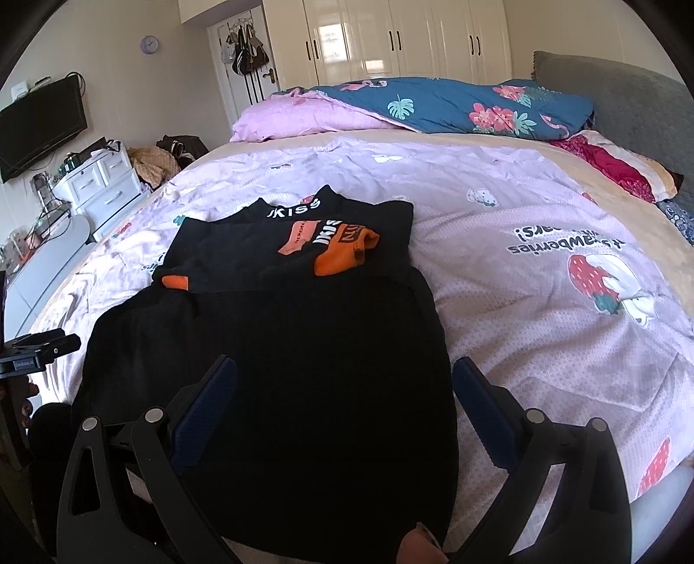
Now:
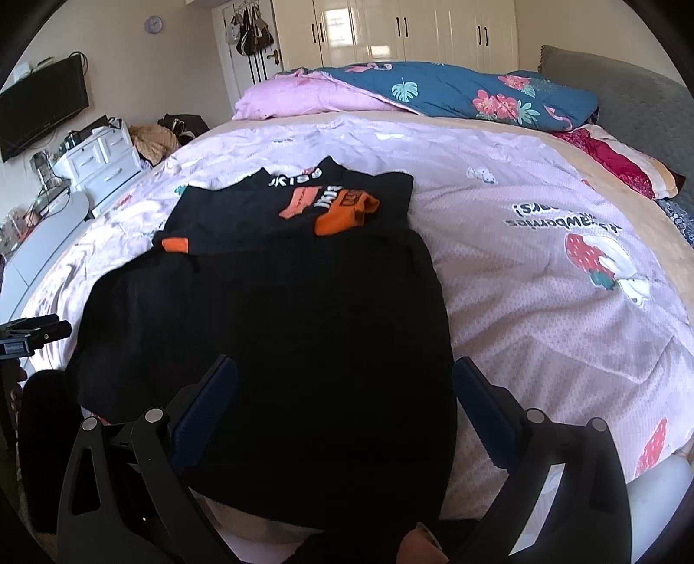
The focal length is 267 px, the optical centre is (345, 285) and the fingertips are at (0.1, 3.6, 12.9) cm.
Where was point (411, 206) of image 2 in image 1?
[412, 238]
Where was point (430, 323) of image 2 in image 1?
[433, 370]
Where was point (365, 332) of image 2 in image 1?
[368, 382]
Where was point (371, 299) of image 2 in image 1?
[373, 346]
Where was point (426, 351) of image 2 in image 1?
[428, 400]
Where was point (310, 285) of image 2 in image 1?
[311, 331]
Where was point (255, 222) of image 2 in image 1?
[254, 259]
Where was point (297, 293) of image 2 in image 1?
[298, 340]
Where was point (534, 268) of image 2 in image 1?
[537, 301]
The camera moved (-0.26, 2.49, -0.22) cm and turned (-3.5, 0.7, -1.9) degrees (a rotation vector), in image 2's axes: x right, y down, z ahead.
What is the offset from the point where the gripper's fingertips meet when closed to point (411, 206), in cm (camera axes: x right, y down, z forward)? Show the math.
Same point in image 1: (412, 238)
Lens distortion: too large to triangulate
Estimated depth ≈ 33.1 cm
Right of the camera ≈ 8.7 cm
Down from the camera ≈ -10.3 cm
From the fingertips = (right, down, depth) - fingertips = (8.7, -10.3, 33.1) - (0.1, 3.6, 12.9) = (8.6, -13.9, 20.2) cm
Between the fingers? no
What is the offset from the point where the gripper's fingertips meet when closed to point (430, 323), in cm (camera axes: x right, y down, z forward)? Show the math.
Same point in image 1: (433, 370)
Lens distortion: too large to triangulate
Estimated depth ≈ 17.5 cm
Right of the camera ≈ 5.9 cm
Down from the camera ≈ 2.6 cm
From the fingertips = (right, down, depth) - fingertips = (5.9, 2.6, 17.5) - (0.1, 3.6, 12.9) = (5.8, -1.0, 4.6) cm
Between the fingers? no
